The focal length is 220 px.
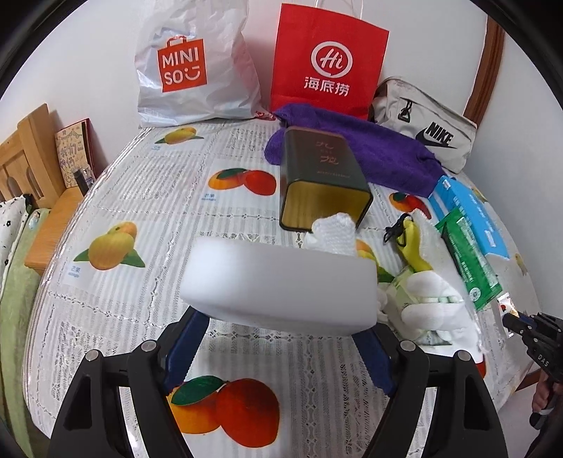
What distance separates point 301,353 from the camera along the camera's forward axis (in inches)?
5.40

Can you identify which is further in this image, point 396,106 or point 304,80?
point 396,106

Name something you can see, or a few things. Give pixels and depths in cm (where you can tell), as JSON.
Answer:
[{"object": "table", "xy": [140, 196], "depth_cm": 22.2}, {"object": "pouch", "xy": [422, 129], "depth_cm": 41.0}, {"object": "towel", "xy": [355, 148]}, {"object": "tin", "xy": [322, 179], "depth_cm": 17.5}]

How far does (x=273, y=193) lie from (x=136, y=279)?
17.3 cm

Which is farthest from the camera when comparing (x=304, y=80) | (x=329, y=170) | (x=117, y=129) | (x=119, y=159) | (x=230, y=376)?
(x=117, y=129)

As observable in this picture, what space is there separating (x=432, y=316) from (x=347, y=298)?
0.096 meters

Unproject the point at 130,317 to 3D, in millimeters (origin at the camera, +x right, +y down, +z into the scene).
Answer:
(-120, 68, 131)

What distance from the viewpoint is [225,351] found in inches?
5.16

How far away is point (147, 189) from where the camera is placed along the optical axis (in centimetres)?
23.1

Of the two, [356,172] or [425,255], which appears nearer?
[425,255]

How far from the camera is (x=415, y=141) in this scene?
422 millimetres

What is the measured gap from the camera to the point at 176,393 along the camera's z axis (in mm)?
103

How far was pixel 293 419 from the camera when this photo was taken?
103 mm

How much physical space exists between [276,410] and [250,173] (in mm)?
256

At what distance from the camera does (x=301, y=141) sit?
0.719 feet

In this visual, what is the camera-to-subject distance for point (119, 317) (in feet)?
0.419

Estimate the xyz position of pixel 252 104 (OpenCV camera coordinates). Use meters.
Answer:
(-0.057, -0.251, 0.383)

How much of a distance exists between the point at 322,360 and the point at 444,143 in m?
0.582
